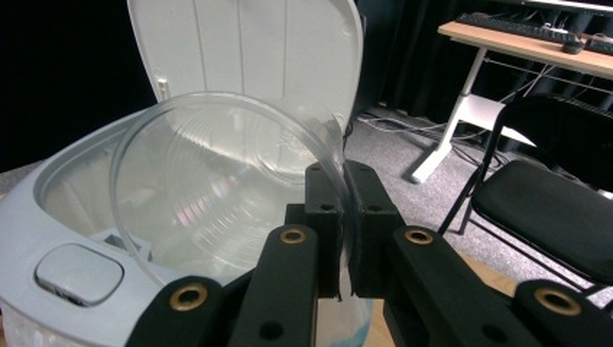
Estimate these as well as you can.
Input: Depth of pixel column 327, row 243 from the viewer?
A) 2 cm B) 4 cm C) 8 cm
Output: C
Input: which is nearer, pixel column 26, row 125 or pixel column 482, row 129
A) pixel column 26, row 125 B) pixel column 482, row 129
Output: A
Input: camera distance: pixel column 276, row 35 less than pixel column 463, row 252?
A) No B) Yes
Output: B
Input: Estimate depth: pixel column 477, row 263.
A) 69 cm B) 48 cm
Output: B
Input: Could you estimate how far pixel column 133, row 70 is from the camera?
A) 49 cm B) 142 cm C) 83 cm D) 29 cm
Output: B
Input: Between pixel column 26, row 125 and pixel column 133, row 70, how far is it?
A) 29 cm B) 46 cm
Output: B
